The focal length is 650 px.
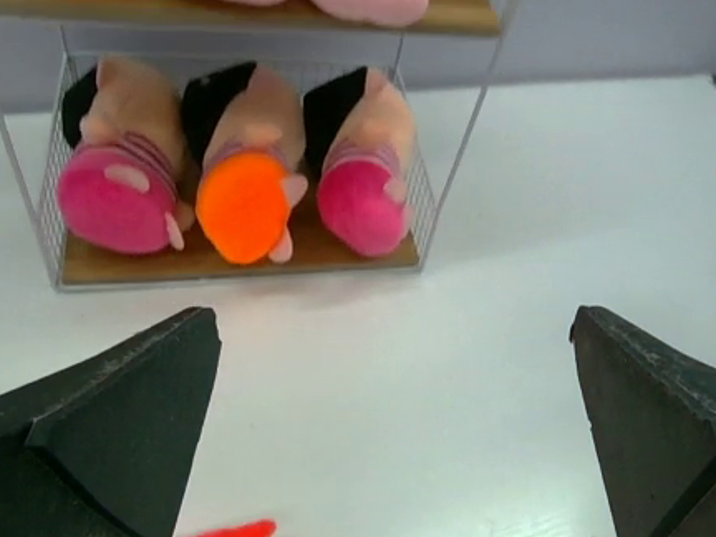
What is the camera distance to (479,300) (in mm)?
573

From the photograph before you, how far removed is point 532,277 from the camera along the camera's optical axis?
598 millimetres

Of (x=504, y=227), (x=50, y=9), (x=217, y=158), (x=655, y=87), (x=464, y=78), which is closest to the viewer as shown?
(x=50, y=9)

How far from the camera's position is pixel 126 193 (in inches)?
18.28

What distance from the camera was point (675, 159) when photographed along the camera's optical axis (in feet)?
2.422

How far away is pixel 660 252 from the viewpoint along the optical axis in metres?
0.641

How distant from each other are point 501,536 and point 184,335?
0.388 metres

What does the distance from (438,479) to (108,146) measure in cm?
33.8

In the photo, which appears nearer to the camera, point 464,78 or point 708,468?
point 708,468

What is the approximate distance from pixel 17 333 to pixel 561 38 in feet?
2.112

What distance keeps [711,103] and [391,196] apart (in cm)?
58.6

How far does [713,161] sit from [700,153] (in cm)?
1.9

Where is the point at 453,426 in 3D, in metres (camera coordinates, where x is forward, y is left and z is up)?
(0.497, -0.074, -0.121)

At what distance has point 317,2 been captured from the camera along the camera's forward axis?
35.1 cm

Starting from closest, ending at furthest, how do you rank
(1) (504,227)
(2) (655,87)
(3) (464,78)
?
(1) (504,227), (3) (464,78), (2) (655,87)

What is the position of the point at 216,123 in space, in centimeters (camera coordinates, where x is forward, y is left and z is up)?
(52.4, 11.2, 11.6)

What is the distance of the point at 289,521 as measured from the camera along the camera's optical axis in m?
0.441

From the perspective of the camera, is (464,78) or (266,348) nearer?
(266,348)

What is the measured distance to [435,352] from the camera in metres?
0.535

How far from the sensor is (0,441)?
0.260 ft

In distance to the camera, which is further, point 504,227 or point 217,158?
point 504,227

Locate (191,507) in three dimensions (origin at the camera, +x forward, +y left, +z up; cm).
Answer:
(44.0, 10.8, -15.6)

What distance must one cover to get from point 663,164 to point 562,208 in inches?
6.82
